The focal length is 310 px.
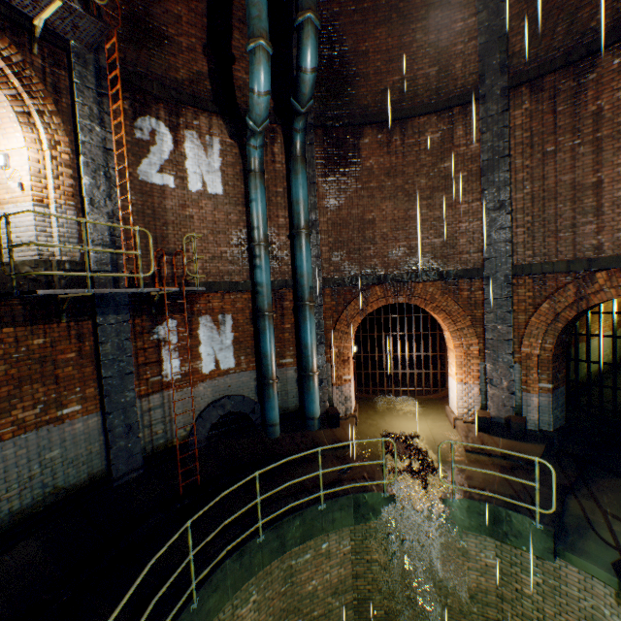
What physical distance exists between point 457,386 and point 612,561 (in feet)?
15.7

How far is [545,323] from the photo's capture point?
8.18 m

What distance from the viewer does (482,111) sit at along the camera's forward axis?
8.61m

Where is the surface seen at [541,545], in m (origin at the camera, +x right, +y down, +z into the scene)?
(4.31, 4.38, 5.78)

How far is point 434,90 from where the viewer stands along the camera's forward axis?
925 cm

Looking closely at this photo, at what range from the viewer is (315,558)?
6.92 m

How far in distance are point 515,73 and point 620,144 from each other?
3.25 meters

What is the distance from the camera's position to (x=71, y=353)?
6.34m

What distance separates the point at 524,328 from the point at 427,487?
197 inches

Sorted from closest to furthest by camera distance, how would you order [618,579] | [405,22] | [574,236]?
[618,579]
[574,236]
[405,22]

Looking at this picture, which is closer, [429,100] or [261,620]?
[261,620]

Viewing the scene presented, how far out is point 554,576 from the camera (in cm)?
591

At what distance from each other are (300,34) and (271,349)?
7.75 metres

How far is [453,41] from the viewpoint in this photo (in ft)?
29.0

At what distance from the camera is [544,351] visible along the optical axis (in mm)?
8352

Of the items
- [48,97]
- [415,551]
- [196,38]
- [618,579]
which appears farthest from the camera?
[196,38]

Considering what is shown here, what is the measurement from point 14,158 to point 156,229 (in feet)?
8.97

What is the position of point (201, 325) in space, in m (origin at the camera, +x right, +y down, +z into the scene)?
(-3.02, 0.42, 8.60)

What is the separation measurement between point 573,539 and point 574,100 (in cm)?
967

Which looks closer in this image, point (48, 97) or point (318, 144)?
point (48, 97)

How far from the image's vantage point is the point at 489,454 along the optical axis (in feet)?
26.3

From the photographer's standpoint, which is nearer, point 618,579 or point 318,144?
point 618,579

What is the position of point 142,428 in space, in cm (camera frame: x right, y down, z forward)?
(-408, 286, 753)
